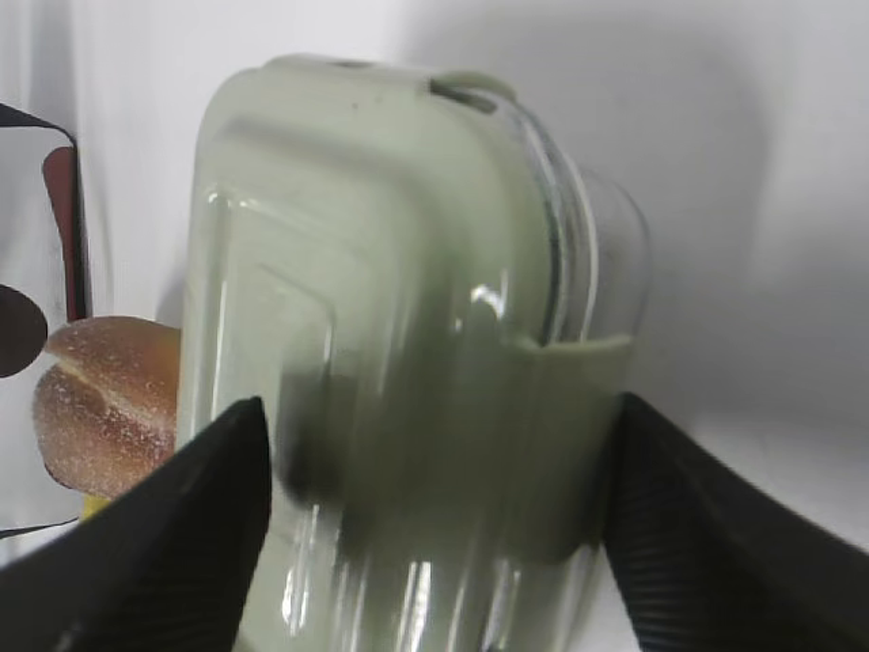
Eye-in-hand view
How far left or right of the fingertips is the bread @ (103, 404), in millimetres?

115 to the left

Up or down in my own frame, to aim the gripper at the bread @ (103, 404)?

down

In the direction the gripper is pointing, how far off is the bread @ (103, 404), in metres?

0.107

